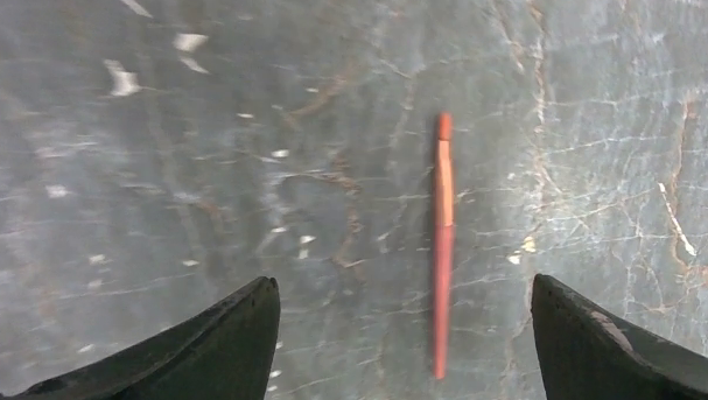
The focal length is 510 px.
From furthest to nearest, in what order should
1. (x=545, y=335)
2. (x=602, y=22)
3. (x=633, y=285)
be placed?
(x=633, y=285)
(x=602, y=22)
(x=545, y=335)

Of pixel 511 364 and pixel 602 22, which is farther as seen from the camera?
pixel 511 364

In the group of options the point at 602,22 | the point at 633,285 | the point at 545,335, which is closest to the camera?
the point at 545,335

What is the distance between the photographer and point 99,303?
0.195 m

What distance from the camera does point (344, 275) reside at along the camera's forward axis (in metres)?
0.184

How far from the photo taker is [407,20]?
153 mm

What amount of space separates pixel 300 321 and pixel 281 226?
39 mm

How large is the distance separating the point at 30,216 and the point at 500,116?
6.39 inches

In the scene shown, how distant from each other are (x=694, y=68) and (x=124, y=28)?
0.576ft

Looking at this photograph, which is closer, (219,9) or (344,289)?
(219,9)

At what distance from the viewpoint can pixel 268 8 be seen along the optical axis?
0.155 metres

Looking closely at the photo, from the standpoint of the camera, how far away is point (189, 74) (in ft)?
0.535

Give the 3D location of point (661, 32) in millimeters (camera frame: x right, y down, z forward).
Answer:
(94, -52, 147)

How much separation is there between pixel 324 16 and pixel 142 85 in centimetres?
6.1

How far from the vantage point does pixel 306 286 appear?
0.187 m

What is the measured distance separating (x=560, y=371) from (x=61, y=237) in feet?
0.555

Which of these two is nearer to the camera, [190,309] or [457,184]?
[457,184]

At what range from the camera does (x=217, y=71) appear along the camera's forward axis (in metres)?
0.162

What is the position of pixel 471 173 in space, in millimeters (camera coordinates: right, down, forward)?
(40, -9, 167)

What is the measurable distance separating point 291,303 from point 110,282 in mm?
65

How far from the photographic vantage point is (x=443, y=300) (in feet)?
0.605

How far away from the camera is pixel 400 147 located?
0.166 meters

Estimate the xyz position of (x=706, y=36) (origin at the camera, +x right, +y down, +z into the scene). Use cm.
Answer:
(10.9, -5.1, 14.6)
